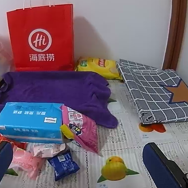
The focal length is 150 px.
### The yellow chip bag @ <97, 67> nearer to the lens than the large pink packet @ <82, 130>?
No

### depth of the point at <112, 146>
Use cm. Just the number.
33.6

### How far does the dark blue packet @ <62, 164> lie from the point of view of this shot, in cm? Just the number.
26.5

### How far are the point at <41, 84> and the dark blue packet @ <62, 164> from each other, in cm? Just the number.
33.6

### Quick one: depth of the folded checked cloth @ <160, 91>, in cm? Just the number.
51.7

### What's the depth to the point at <147, 96>, in cm? Just the number.
46.9

